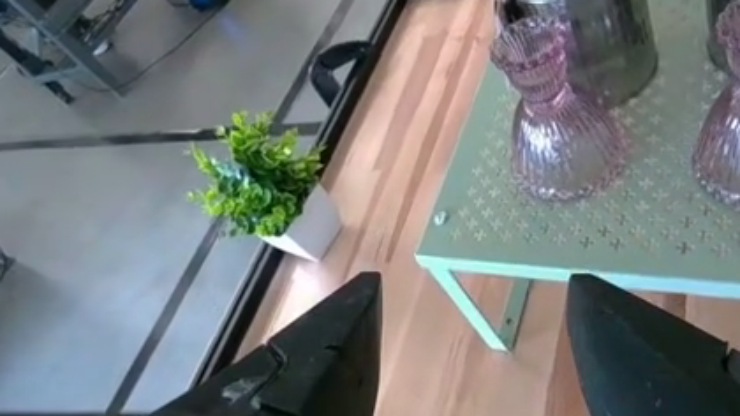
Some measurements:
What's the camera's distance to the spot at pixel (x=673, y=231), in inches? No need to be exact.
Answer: Approx. 11 inches.
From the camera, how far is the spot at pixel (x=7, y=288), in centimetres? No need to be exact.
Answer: Approx. 269 centimetres.
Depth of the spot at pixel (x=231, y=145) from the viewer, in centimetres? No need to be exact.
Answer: Approx. 52 centimetres.
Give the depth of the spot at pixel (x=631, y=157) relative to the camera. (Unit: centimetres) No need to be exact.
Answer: Approx. 32 centimetres.
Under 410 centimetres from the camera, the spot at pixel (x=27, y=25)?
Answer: Yes.
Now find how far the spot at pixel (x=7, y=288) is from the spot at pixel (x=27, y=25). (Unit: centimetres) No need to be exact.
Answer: Approx. 146 centimetres.
